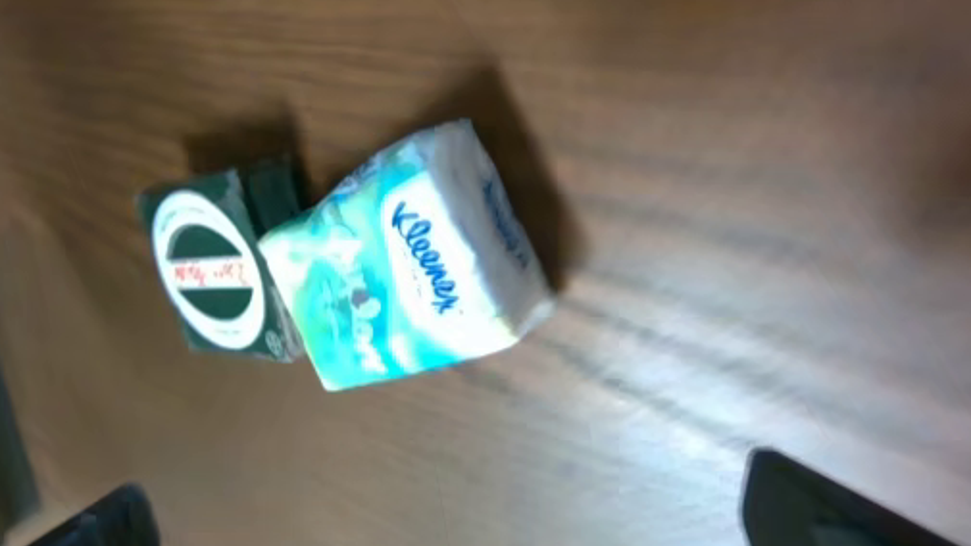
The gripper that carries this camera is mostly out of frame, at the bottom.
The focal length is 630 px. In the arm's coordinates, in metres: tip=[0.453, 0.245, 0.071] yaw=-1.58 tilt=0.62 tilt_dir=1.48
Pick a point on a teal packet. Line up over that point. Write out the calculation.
Teal packet: pixel (402, 264)
Spot straight below the gripper: (621, 331)
Error right in the image ≈ -0.043 m
Error up in the image ≈ 0.018 m
Image right, in the arm's axes = (cos(yaw), sin(yaw)) = (cos(-1.58), sin(-1.58)) = (-0.009, -1.000)
Image up, in the arm's axes = (-sin(yaw), cos(yaw)) = (1.000, -0.009)
Move = error right × image right + error up × image up = -0.043 × (-0.009, -1.000) + 0.018 × (1.000, -0.009) = (0.018, 0.043) m
Goal = tip + move = (0.453, 0.245) + (0.018, 0.043) = (0.471, 0.288) m
Distance to move = √(0.018² + 0.043²) = 0.047 m
Lined up already (within 0.02 m)? 0.047 ≥ 0.02, so no
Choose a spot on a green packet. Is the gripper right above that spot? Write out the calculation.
Green packet: pixel (206, 216)
Spot straight below the gripper: (621, 331)
Error right in the image ≈ -0.126 m
Error up in the image ≈ 0.016 m
Image right, in the arm's axes = (cos(yaw), sin(yaw)) = (cos(-1.58), sin(-1.58)) = (-0.009, -1.000)
Image up, in the arm's axes = (-sin(yaw), cos(yaw)) = (1.000, -0.009)
Move = error right × image right + error up × image up = -0.126 × (-0.009, -1.000) + 0.016 × (1.000, -0.009) = (0.017, 0.126) m
Goal = tip + move = (0.453, 0.245) + (0.017, 0.126) = (0.470, 0.371) m
Distance to move = √(0.017² + 0.126²) = 0.127 m
Lined up (within 0.02 m)? 0.127 ≥ 0.02, so no
